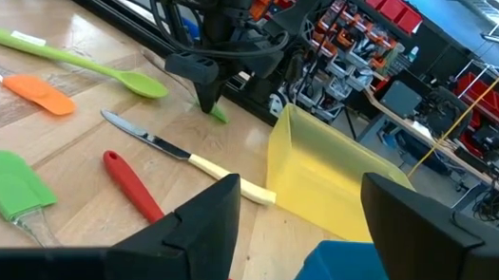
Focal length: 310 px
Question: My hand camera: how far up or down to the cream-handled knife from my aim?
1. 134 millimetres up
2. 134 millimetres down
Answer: 2

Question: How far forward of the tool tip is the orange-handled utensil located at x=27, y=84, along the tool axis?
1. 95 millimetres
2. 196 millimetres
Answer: 2

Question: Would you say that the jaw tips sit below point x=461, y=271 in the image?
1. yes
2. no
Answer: 2

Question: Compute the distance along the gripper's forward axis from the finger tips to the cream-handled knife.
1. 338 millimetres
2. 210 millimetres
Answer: 2

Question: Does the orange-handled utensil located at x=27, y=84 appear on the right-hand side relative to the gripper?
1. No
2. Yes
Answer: 1

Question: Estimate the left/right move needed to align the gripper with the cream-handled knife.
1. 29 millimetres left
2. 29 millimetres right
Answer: 1

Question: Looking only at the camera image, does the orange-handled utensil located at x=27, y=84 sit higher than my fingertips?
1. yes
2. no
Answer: 1

